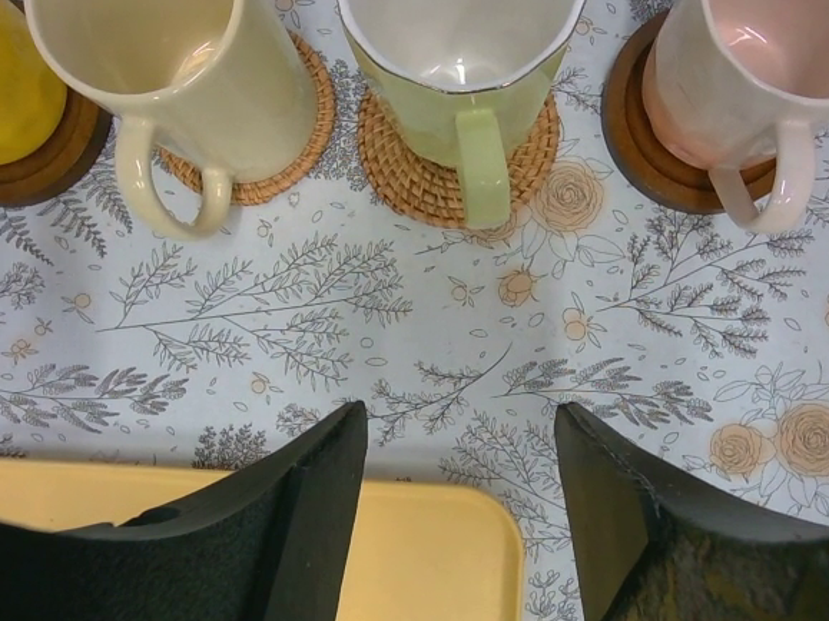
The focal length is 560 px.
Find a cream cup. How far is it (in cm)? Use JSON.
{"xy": [172, 69], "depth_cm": 28.1}
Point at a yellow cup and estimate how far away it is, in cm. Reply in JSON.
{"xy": [26, 99], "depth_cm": 26.6}
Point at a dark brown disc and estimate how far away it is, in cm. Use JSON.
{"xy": [57, 162], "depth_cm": 29.0}
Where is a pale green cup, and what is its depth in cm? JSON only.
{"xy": [458, 55], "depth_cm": 28.2}
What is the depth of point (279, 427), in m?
0.295
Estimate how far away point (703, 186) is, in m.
0.284
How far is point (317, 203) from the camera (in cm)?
29.9
